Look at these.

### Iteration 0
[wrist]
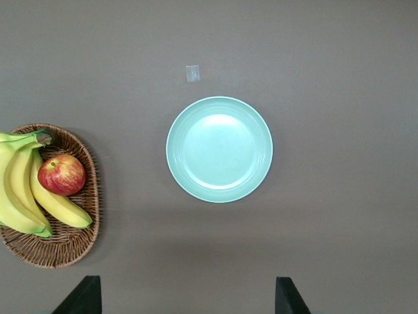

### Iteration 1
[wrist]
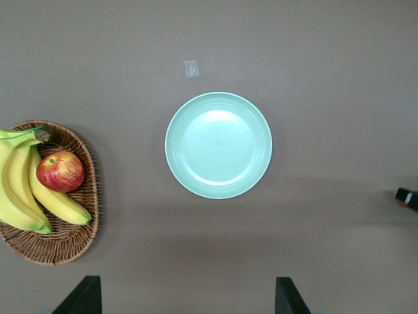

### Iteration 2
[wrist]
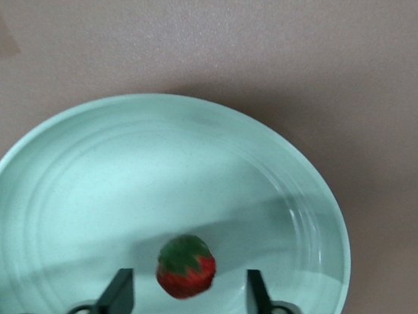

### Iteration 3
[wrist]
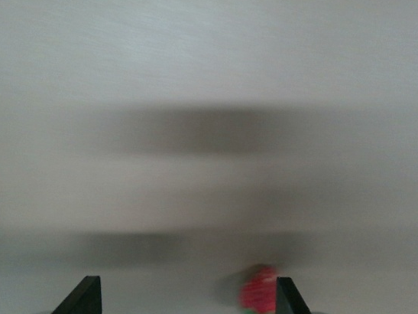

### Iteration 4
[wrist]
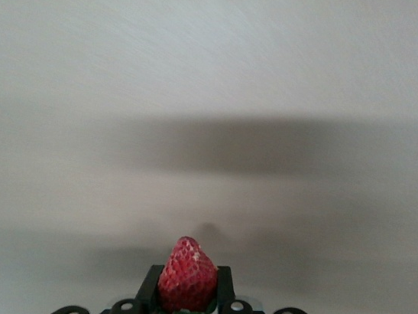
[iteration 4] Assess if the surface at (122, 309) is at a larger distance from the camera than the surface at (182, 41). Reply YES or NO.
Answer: NO.
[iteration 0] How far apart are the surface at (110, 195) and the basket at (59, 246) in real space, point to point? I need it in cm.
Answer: 14.8 centimetres.
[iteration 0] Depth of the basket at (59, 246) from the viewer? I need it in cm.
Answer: 58.2 centimetres.
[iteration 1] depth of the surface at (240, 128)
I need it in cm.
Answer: 56.6 centimetres.
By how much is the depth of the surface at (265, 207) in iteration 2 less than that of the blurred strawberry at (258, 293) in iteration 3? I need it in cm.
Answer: 3.7 centimetres.
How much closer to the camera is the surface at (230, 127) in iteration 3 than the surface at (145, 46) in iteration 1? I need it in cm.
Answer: 37.9 centimetres.
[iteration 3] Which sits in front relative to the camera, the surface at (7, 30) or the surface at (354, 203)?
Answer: The surface at (7, 30).
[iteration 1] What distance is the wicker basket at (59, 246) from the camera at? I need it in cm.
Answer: 58.1 centimetres.
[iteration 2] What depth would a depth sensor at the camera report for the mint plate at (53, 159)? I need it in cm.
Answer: 15.3 centimetres.
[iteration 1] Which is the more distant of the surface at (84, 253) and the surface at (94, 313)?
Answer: The surface at (84, 253).
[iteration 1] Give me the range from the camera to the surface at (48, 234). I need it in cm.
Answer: 58.4 centimetres.
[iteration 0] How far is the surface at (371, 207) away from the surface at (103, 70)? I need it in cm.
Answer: 58.4 centimetres.
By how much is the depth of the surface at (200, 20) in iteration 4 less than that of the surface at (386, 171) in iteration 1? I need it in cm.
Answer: 42.2 centimetres.
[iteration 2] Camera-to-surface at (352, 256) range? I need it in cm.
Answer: 17.7 centimetres.
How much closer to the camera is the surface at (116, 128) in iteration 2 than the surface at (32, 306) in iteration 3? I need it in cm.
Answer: 6.4 centimetres.
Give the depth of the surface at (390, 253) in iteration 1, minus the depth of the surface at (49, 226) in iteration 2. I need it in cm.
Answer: 40.8 centimetres.
